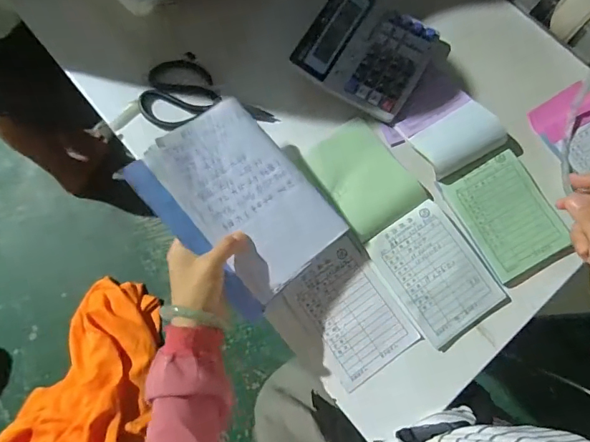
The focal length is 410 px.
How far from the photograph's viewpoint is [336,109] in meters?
0.542

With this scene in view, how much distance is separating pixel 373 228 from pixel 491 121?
0.204 meters

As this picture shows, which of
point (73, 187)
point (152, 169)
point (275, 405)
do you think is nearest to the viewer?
point (152, 169)

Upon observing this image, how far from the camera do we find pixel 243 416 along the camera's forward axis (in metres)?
1.253

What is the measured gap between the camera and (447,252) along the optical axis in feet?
1.578

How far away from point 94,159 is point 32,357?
646mm

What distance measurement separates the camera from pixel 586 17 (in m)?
0.548

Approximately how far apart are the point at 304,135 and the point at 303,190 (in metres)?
0.106

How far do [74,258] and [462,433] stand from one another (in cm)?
137.9

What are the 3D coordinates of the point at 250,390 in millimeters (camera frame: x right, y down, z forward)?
(-130, 515, 1269)

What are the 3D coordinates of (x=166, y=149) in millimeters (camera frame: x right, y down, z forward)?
(-140, -80, 457)

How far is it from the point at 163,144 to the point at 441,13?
438mm

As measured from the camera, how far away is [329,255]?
49.9 cm

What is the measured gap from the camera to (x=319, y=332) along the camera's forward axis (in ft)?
1.586

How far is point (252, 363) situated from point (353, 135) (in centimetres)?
95.0

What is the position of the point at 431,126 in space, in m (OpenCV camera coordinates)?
(0.179, -0.123, 0.521)

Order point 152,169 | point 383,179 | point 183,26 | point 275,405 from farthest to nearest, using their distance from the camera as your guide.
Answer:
point 275,405
point 183,26
point 383,179
point 152,169

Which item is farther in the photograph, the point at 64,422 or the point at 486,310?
the point at 64,422

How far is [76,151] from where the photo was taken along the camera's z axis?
4.180 ft

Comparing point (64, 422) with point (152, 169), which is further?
point (64, 422)

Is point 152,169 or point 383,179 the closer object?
point 152,169

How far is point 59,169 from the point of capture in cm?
132.1

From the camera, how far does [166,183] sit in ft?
1.470
